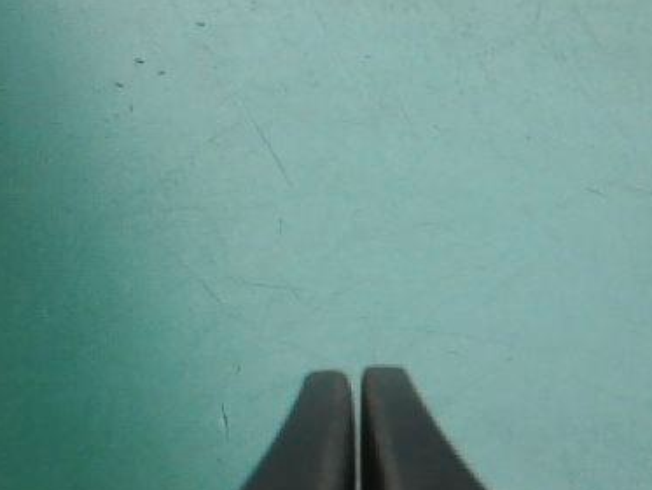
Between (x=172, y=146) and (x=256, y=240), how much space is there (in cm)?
5.1

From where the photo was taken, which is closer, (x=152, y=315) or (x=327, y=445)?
(x=327, y=445)

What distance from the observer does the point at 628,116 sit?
0.325m

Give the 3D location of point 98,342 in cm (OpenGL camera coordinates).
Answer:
(-7.2, -3.1, -28.1)

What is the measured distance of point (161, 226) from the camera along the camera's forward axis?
301mm

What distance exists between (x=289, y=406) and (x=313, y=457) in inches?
7.16

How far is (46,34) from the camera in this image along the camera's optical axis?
0.343 metres

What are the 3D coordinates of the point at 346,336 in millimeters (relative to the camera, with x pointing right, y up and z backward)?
(7, -30, -282)

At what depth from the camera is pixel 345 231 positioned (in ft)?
0.986

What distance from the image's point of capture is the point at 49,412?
0.270 m

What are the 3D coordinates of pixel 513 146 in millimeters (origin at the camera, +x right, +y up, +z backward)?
(70, 37, -318)

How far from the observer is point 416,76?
33.4 centimetres

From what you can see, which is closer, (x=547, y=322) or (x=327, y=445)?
(x=327, y=445)

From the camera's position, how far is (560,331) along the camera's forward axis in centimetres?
28.3

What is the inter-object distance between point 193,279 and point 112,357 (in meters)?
0.036

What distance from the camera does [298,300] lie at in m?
0.288

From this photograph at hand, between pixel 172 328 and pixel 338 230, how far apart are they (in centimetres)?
6.5

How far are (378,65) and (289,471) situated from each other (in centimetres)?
26.6

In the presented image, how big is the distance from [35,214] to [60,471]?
9.1 cm

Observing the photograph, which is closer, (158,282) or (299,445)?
(299,445)

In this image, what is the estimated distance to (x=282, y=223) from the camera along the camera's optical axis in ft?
0.993
